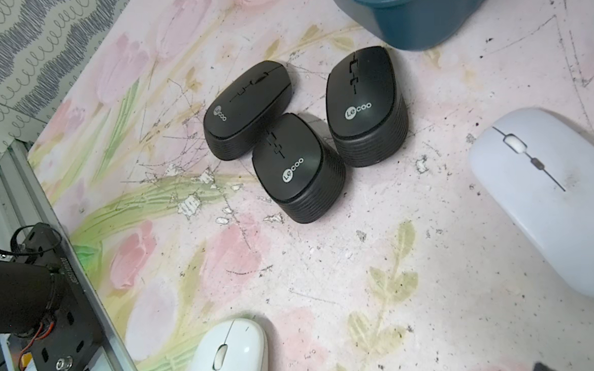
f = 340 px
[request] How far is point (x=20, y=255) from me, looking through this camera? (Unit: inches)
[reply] 17.4
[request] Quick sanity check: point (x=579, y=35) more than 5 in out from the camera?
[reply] yes
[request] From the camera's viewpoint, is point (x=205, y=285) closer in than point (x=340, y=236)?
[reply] no
